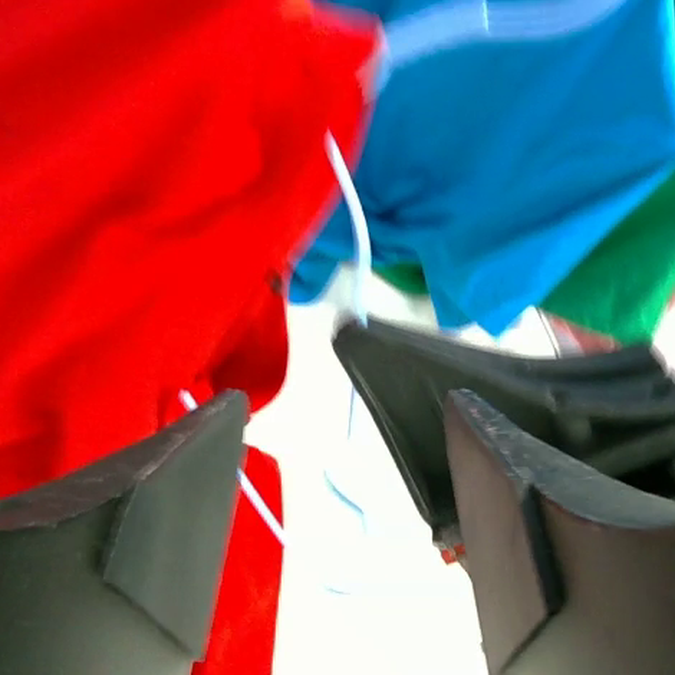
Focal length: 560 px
### Can you see if the blue shirt located at column 534, row 144 is left of the fingertips?
no

### Is the blue shirt located at column 534, row 144 still farther away than 11 cm along the line the tool tip is pointing?
yes

